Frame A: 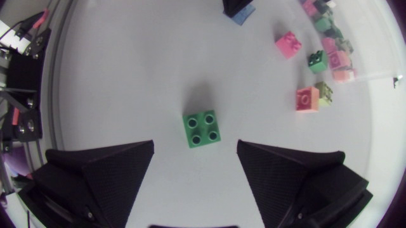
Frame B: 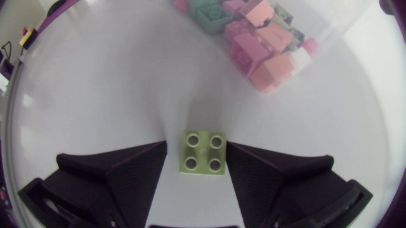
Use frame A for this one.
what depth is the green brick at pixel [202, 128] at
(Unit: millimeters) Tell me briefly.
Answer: In camera coordinates, the green brick at pixel [202, 128] has a depth of 135 mm.
